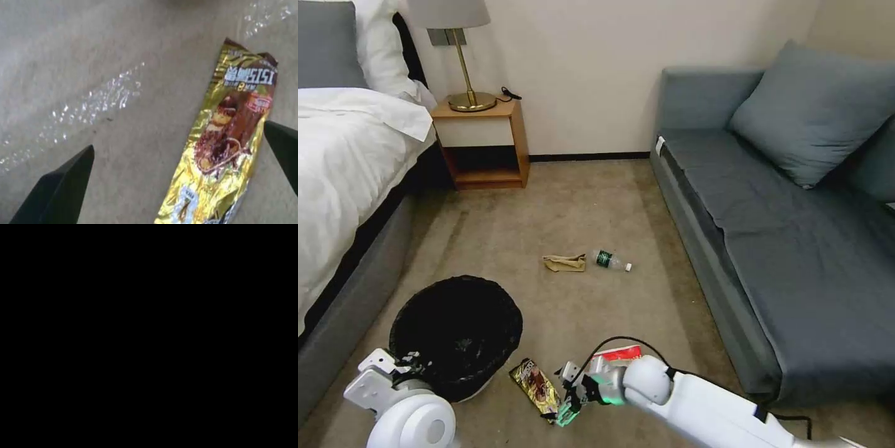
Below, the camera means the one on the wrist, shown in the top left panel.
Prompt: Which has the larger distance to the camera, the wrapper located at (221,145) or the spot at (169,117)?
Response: the spot at (169,117)

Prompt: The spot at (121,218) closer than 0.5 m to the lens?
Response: yes

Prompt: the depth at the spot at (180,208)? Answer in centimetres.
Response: roughly 22.1 cm

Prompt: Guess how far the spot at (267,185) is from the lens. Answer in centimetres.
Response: roughly 22.1 cm

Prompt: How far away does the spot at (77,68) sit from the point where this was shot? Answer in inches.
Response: roughly 13.2 in

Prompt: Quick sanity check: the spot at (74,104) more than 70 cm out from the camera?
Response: no

